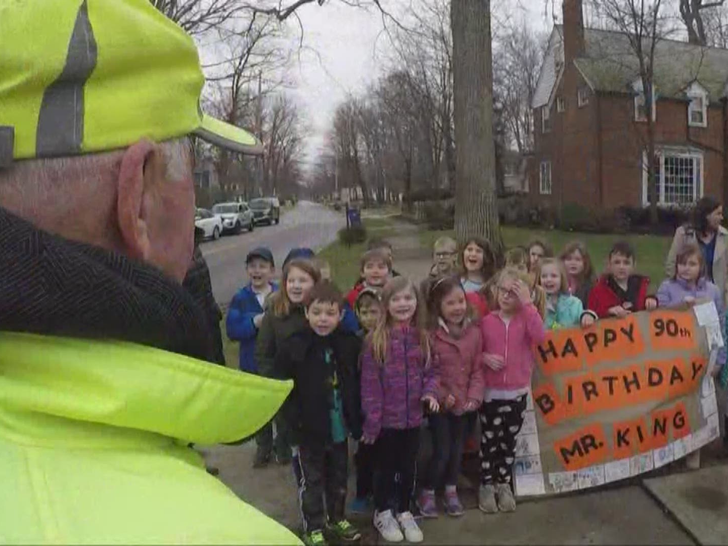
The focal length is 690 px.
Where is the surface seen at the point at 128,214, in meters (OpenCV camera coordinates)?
(-0.34, -0.09, 1.02)

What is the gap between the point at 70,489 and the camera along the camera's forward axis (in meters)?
0.79

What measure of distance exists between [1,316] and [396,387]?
3.52 m

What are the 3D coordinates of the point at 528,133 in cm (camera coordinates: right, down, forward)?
(1454, -1234, 6119)

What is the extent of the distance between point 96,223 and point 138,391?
279 millimetres

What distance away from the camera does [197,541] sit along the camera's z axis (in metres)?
0.78

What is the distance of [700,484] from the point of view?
4.71 metres

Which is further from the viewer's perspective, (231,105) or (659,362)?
(231,105)

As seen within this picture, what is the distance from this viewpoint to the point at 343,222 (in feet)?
168

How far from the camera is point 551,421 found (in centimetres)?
492

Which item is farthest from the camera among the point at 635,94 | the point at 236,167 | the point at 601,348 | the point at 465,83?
the point at 236,167

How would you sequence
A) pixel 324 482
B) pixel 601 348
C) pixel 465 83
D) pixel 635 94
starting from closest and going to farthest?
1. pixel 324 482
2. pixel 601 348
3. pixel 465 83
4. pixel 635 94

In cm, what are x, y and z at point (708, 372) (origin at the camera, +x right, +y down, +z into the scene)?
(262, 76, 526)

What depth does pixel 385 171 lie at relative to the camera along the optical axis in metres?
74.5

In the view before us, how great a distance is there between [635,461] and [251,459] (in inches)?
115

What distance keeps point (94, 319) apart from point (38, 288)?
8 centimetres

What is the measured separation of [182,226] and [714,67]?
137 ft

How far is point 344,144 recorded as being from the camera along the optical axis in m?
78.2

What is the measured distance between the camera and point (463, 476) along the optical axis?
508cm

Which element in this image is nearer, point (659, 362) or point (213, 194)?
point (659, 362)

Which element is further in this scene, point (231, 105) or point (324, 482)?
point (231, 105)

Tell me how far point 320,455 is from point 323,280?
3.64 ft

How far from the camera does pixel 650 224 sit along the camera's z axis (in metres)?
28.2
